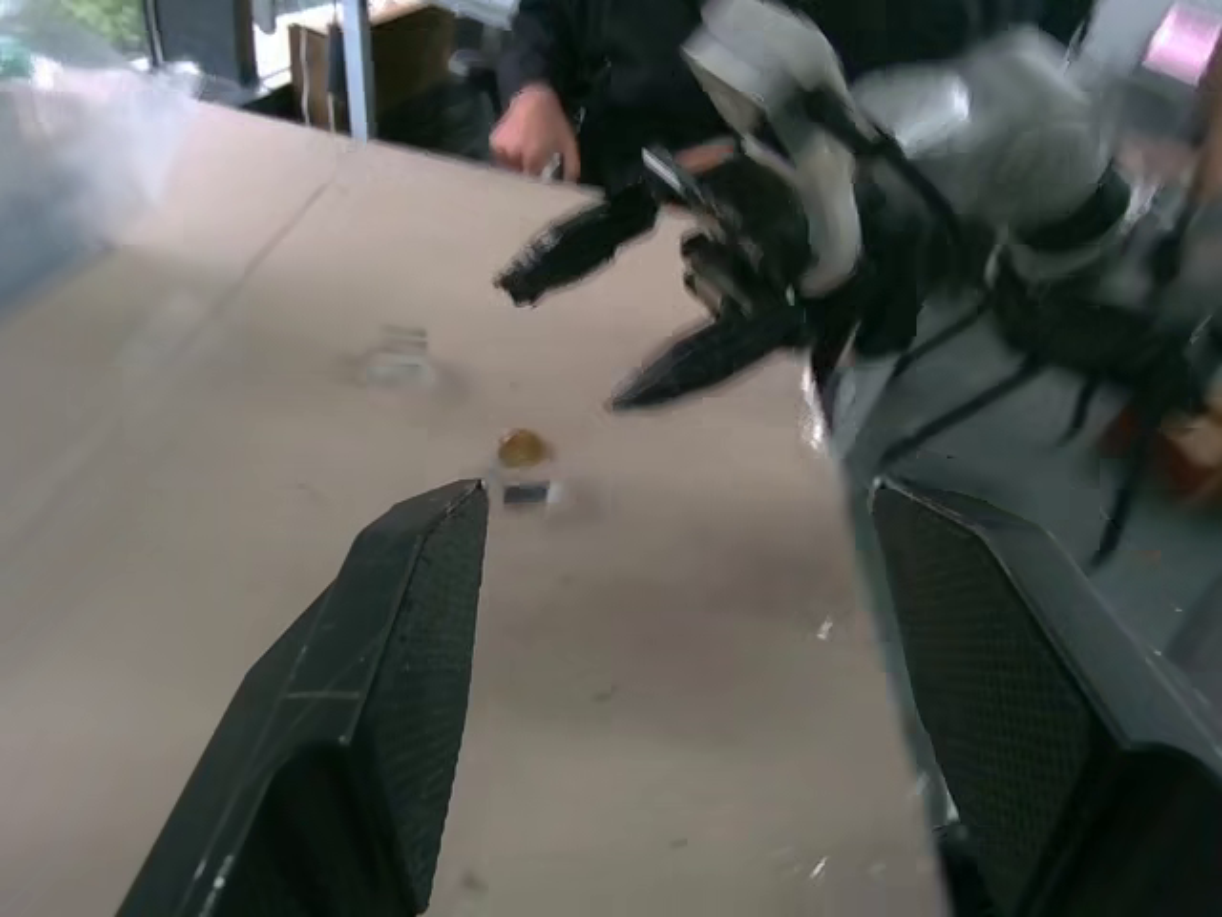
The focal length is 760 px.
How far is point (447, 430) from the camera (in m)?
0.41
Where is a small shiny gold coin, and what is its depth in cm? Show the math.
Position in the image: (520, 449)
Opposite edges: (499, 447), (548, 447)
Size in the image = 548 − 499 = 49 px
Real size ≈ 2.8 cm
Distance from the camera = focal length × real size / size in the image = 760 × 2.8 / 49 = 43.4 cm
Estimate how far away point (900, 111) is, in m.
0.29
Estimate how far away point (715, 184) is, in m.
0.26
